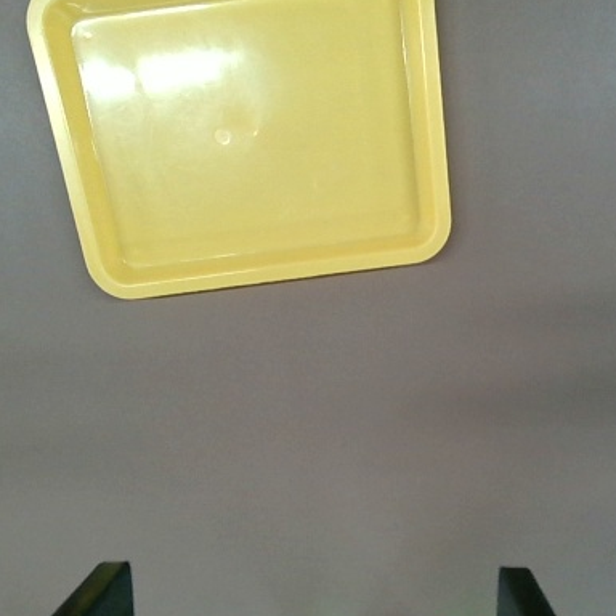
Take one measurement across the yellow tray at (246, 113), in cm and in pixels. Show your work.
Physical size ≈ 33.5 cm
Edge pixels: (56, 142), (440, 96)
Size in the image = √((440 − 56)² + (142 − 96)²) = 387 px
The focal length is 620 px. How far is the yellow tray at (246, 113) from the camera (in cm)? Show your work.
Depth = focal length × physical size / size in the image = 620 × 33.5 / 387 = 53.7 cm
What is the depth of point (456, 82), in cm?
55.3
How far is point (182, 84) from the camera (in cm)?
54.7
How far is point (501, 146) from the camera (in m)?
0.570
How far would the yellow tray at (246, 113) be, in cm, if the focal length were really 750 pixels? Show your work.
Depth = focal length × physical size / size in the image = 750 × 33.5 / 387 = 64.9 cm
